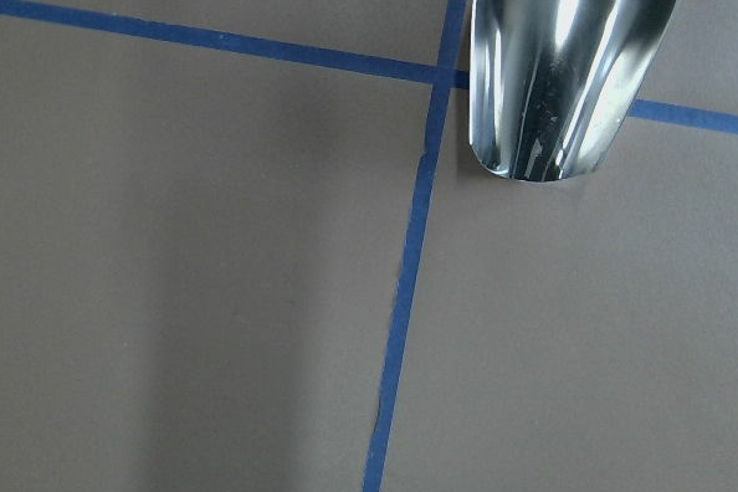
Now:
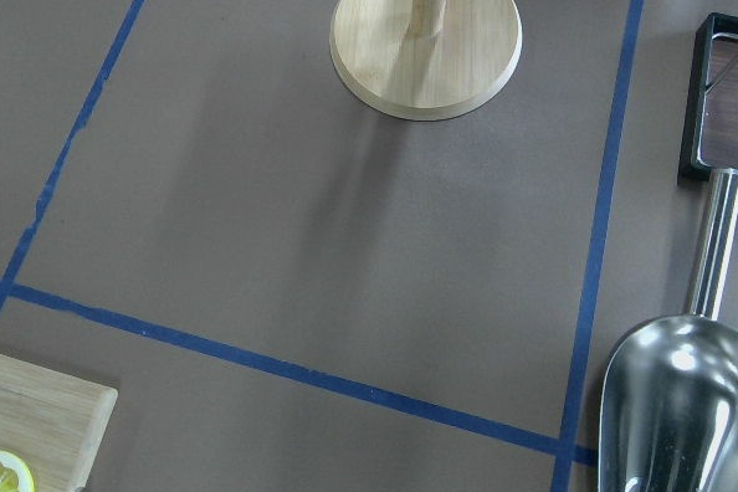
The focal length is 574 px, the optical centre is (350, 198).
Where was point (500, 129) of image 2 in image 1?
out of view
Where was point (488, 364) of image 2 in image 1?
out of view
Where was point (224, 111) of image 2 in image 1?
out of view
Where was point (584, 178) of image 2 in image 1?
out of view
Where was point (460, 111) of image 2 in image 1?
out of view
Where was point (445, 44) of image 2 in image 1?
out of view
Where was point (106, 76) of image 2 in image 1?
out of view
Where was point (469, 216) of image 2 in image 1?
out of view
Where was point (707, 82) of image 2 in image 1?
out of view
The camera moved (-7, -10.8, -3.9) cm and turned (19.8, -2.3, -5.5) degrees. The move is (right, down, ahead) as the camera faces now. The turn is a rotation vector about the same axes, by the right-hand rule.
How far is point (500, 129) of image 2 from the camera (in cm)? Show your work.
Same point in image 1: out of view, so can't triangulate
Estimated depth ≈ 43.3 cm
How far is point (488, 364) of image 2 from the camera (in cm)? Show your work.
Same point in image 1: out of view, so can't triangulate
Estimated depth ≈ 38.0 cm
